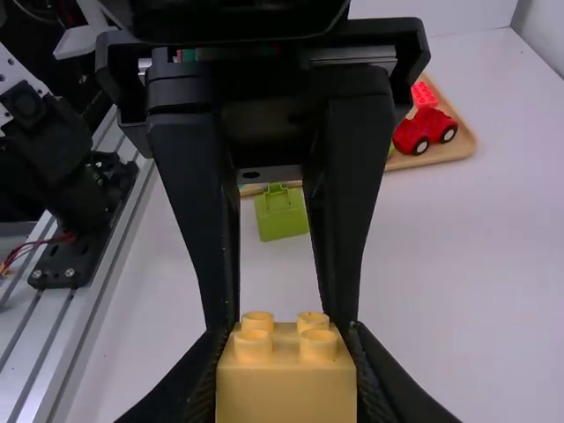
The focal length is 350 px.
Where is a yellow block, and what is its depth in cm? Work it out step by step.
Location: (280, 374)
Edge pixels: (218, 367), (354, 367)
Span in pixels = 354 − 218 = 136 px
True span ≈ 2.9 cm
Distance from the camera = focal length × true span ÷ span in pixels = 350 × 2.9 ÷ 136 = 7.5 cm
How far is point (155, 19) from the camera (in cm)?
6.9
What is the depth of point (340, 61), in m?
0.100
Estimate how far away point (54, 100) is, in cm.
32.6
